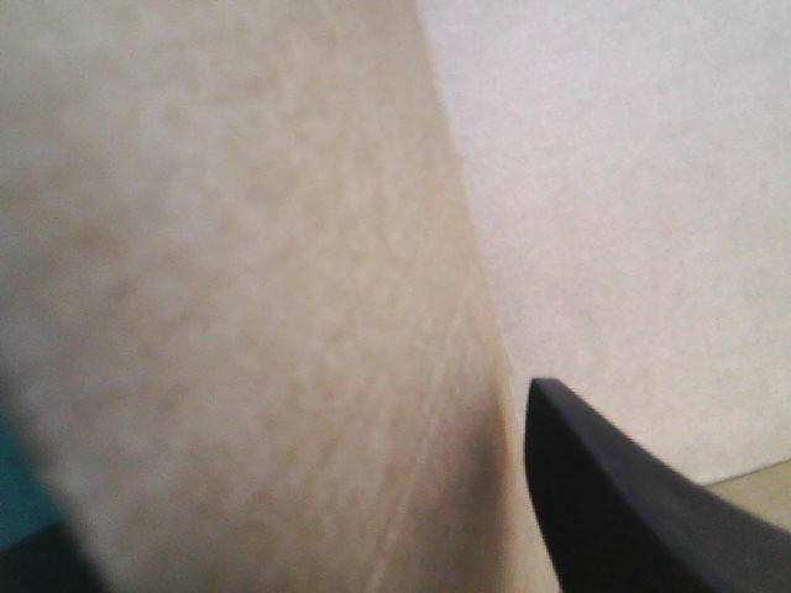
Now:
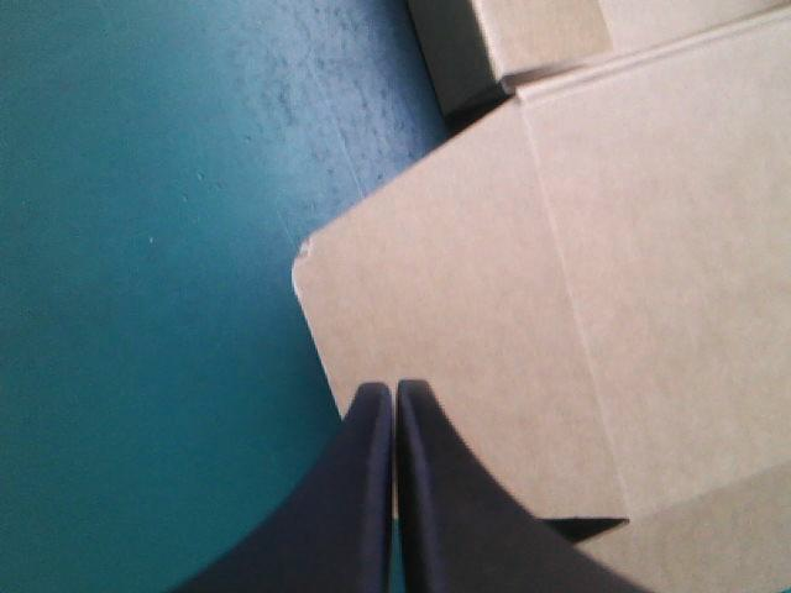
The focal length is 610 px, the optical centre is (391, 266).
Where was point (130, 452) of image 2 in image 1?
out of view
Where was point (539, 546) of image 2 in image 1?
on the gripper
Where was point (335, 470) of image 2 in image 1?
on the gripper
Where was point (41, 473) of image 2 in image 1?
out of view
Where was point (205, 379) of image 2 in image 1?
out of view
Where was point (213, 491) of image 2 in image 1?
out of view
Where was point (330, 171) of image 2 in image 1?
out of view
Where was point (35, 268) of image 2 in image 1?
out of view
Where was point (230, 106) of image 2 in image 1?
out of view
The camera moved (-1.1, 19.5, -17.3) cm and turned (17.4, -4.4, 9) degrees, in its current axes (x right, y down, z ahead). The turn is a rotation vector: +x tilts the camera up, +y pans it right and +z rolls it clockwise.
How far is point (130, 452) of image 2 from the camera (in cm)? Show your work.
Match in image 1: out of view, so can't triangulate
Depth by eye ~ 28.6 cm
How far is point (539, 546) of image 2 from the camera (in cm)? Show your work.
Match in image 1: it moves with the camera, so can't triangulate
Depth by eye ~ 6.6 cm
